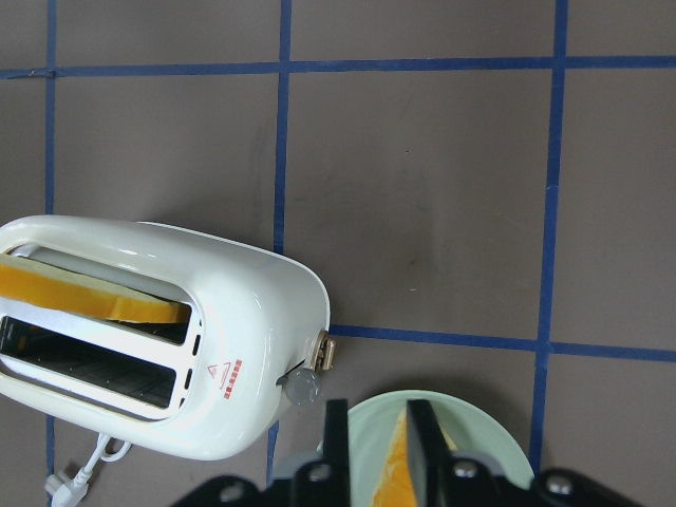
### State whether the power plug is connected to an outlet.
The plug is unplugged and lying loose on the surface.

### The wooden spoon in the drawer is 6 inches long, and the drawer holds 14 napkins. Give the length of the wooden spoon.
6 inches

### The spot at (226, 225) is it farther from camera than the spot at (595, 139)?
yes

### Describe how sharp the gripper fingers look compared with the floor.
Blurrier than the floor

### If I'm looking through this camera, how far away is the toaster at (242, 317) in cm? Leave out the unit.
29.6

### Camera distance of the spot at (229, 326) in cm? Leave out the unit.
29.8

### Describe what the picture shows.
A gripper is held over a pale green plate with an orange-yellow bread-like slice on it, next to a white toaster holding a similar slice, on a brown surface marked with a grid of blue tape.

